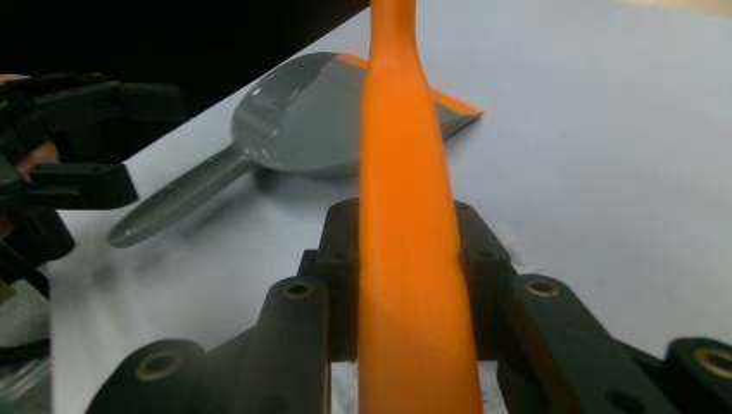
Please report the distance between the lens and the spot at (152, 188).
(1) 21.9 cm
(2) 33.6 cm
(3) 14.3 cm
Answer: 2
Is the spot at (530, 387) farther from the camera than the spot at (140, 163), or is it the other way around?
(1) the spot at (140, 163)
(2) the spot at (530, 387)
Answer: 1
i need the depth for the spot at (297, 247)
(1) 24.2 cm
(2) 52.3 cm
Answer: 1
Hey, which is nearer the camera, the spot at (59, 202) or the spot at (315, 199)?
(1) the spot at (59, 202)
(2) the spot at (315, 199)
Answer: 1
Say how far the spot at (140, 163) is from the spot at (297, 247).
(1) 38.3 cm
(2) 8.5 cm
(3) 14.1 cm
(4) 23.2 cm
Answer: 4
